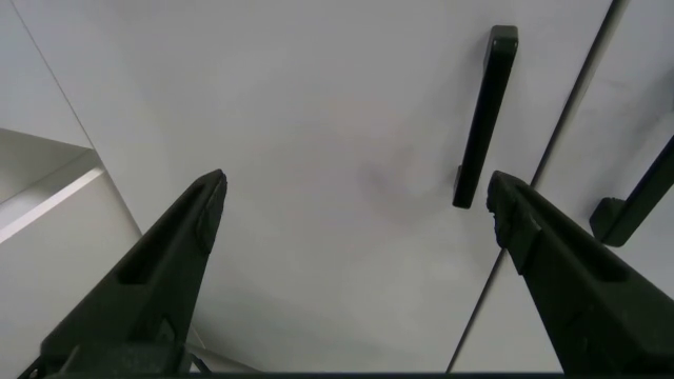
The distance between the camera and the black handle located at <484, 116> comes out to 17.3cm.
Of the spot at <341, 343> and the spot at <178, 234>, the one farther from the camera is the spot at <341, 343>.
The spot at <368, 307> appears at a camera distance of 33.6cm.
